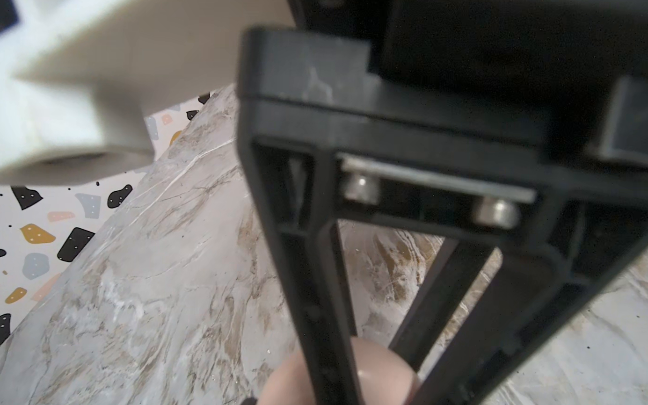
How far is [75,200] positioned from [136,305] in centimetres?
26.6

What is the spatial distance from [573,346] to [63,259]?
2.258ft

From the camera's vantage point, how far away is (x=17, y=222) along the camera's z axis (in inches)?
19.68

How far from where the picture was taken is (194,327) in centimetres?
32.6

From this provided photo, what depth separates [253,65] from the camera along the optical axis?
0.152 ft

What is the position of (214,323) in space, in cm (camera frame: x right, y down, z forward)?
(-11.0, 11.7, 31.7)

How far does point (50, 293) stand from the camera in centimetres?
50.2

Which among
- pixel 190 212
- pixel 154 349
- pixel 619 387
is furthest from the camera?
pixel 190 212

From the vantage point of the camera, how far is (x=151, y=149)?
89 mm

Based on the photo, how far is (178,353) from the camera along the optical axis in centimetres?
31.5

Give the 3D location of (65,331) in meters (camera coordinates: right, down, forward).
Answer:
(-0.342, 0.161, 0.425)

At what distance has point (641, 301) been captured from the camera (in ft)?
0.58

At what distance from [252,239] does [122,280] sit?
208 mm

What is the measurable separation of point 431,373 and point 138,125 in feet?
0.30

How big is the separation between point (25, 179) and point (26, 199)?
572mm

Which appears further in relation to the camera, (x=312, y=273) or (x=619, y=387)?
(x=619, y=387)

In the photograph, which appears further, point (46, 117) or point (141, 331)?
point (141, 331)

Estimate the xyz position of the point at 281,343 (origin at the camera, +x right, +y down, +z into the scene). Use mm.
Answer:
(-37, 117, 270)

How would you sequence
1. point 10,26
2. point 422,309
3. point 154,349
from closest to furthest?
point 10,26 → point 422,309 → point 154,349

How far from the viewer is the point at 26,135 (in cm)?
6.7

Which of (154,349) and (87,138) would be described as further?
(154,349)

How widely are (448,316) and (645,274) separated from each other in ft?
0.63

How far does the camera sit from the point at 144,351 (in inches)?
13.33
